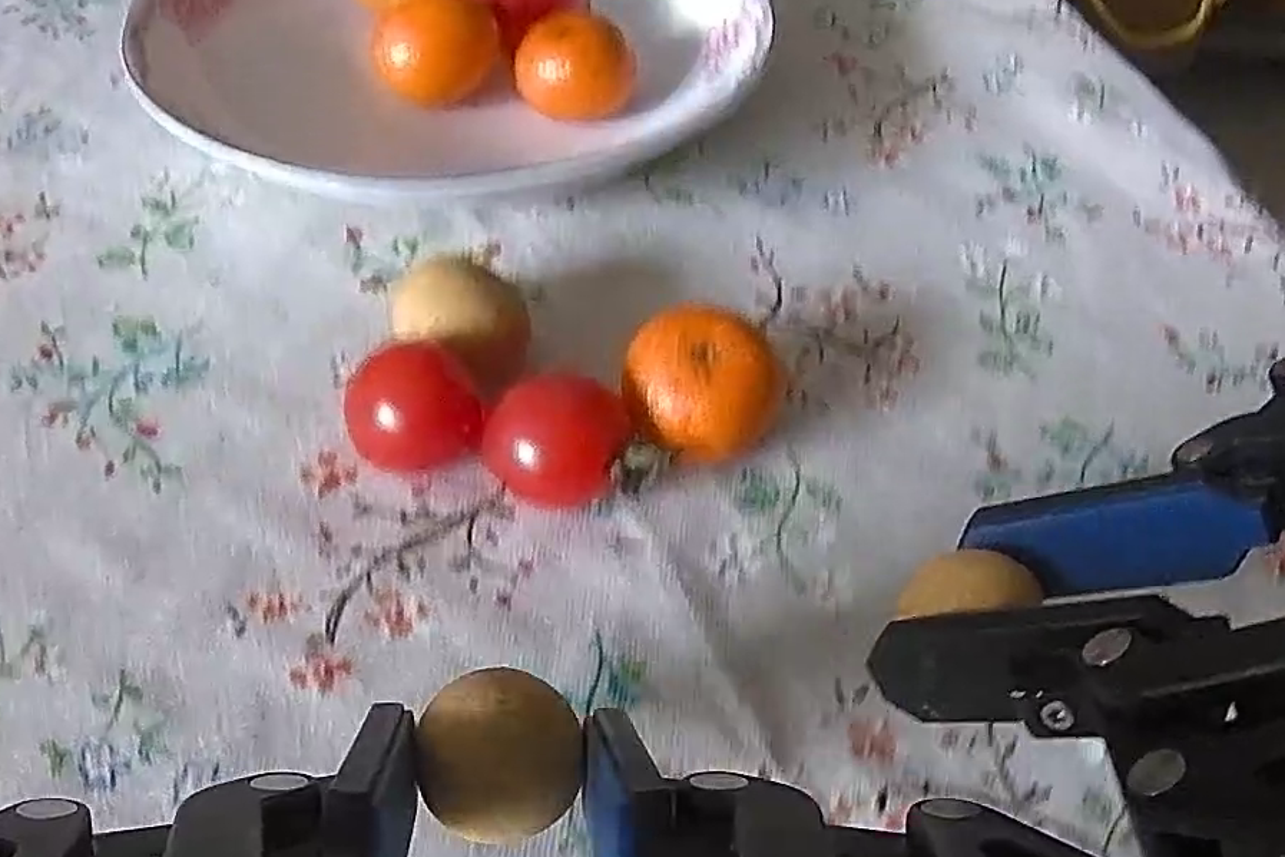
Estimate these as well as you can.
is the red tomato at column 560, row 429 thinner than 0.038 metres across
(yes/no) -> yes
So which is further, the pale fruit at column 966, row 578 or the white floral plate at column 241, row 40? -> the white floral plate
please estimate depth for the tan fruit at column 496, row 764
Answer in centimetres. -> 13.7 centimetres
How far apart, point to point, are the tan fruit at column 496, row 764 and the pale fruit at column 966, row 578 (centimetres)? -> 8.3 centimetres
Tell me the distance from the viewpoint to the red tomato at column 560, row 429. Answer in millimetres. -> 199 millimetres
